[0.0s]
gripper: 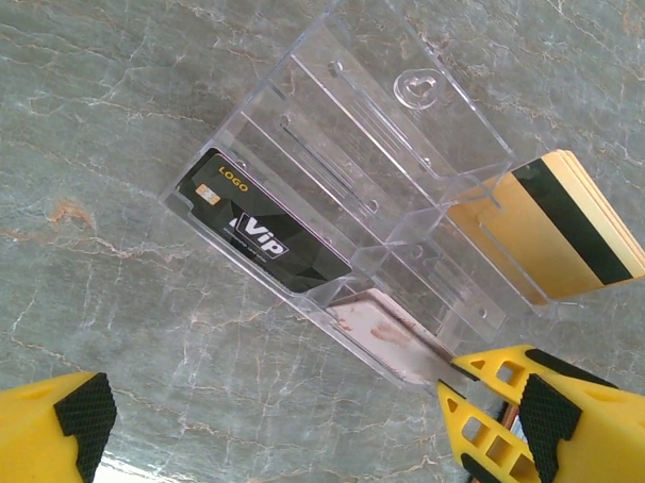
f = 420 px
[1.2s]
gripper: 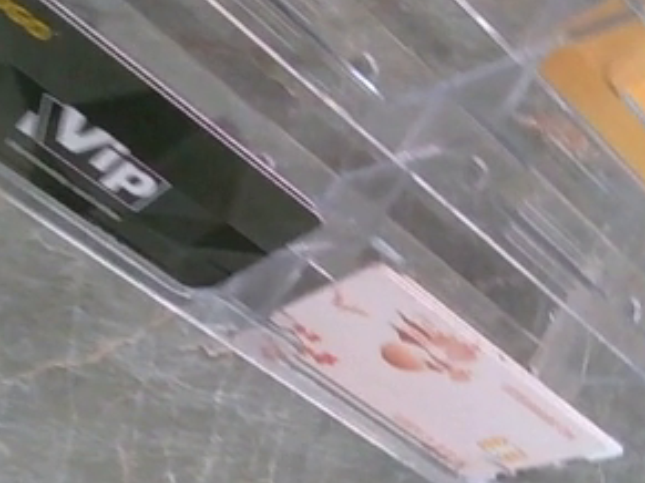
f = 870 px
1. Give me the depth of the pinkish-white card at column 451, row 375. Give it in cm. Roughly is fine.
21 cm
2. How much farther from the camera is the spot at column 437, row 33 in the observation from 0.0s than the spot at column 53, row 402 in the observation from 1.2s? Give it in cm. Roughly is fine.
8 cm
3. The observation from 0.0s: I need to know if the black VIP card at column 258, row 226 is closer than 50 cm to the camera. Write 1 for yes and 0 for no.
1
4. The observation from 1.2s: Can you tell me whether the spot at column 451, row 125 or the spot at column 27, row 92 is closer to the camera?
the spot at column 27, row 92
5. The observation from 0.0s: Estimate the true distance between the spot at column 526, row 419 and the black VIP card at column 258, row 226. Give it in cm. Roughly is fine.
14 cm
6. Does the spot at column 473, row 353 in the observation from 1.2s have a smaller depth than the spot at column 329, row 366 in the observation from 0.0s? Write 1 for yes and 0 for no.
1
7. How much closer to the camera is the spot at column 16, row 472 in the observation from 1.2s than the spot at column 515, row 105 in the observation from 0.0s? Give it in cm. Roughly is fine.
12 cm
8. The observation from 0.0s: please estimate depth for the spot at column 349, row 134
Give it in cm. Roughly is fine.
25 cm
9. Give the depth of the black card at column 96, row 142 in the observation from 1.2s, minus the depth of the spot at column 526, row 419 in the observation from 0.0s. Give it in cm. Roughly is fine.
8 cm
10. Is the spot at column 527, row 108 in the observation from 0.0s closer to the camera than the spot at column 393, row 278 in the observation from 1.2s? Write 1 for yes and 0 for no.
0
